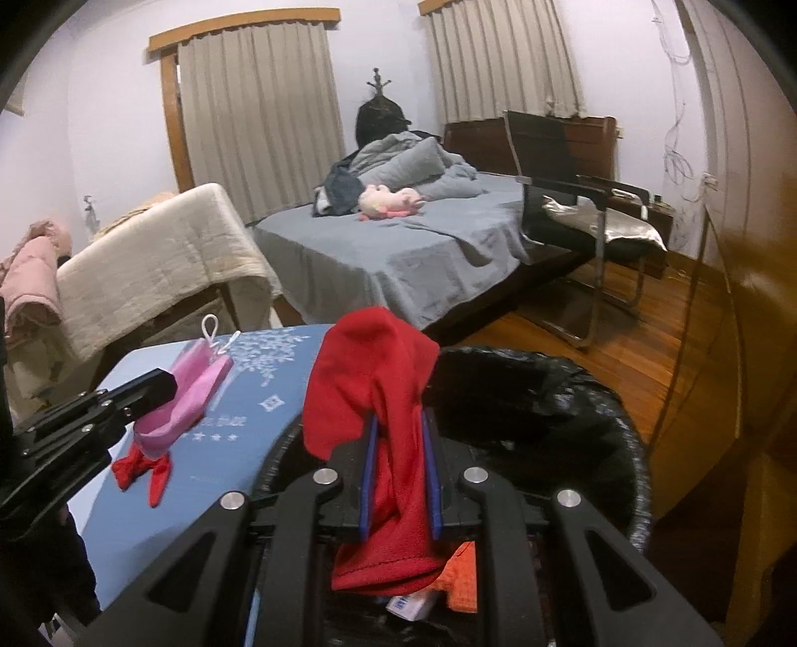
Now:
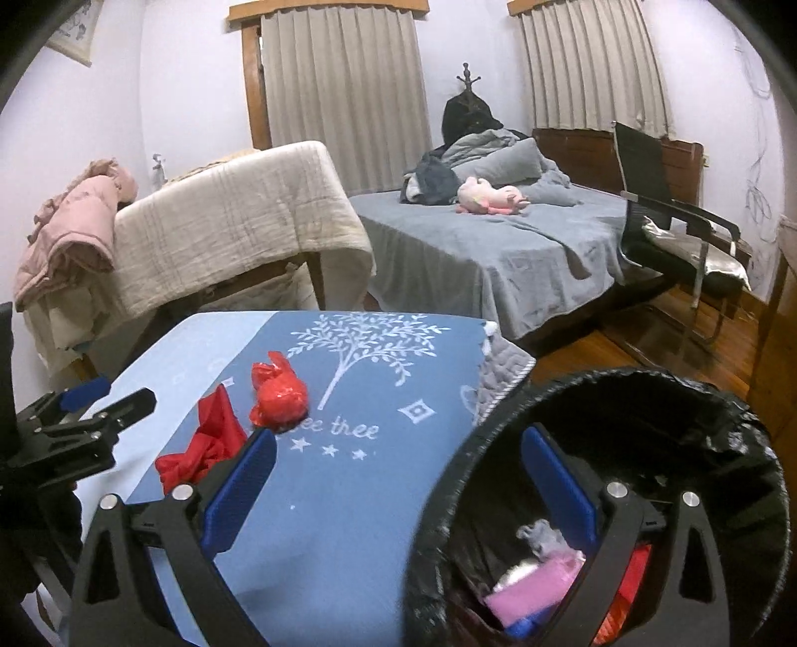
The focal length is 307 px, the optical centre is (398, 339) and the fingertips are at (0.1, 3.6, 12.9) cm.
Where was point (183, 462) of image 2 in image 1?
[127, 461]
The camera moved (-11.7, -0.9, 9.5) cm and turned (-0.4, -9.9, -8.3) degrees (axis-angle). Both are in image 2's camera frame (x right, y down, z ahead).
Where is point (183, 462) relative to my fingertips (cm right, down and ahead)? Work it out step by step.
Same point in image 1: (127, 461)
Lens distortion: too large to triangulate
Depth by eye ≈ 20.7 cm
Right of the camera ≈ -19.3 cm
Down from the camera ≈ 11.0 cm
From the fingertips = (right, down, depth) - fingertips = (-19.3, 11.0, 20.7) - (0.1, 3.6, 12.9) = (-19.4, 7.4, 7.8) cm
Between the fingers? no
